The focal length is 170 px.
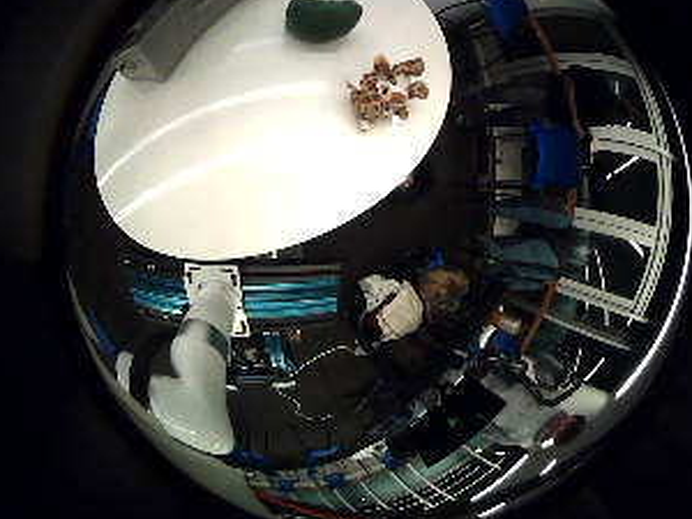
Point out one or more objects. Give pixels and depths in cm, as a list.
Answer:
- brown-and-white toy [386,88]: 18.5 cm

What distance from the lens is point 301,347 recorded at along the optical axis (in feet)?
4.232

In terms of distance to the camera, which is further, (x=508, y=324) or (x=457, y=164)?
(x=457, y=164)

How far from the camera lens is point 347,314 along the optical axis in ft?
4.299

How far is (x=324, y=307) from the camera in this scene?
0.454 meters

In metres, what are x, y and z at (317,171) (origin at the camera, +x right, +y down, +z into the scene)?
(-0.055, -0.150, 0.275)

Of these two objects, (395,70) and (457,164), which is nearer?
(395,70)

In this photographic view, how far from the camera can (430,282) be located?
0.963 meters

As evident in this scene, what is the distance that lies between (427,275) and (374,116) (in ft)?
3.166

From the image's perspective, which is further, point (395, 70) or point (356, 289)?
point (356, 289)

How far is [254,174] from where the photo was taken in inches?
9.60

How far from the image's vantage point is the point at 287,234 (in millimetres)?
298

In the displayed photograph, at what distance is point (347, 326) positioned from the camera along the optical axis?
133.7cm

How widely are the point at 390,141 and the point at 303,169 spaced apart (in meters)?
0.192

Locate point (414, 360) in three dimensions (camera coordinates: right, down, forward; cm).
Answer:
(49.0, 81.9, 119.7)

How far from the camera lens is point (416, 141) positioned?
308mm

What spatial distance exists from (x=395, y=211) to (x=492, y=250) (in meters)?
0.751

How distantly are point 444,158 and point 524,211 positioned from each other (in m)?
0.840
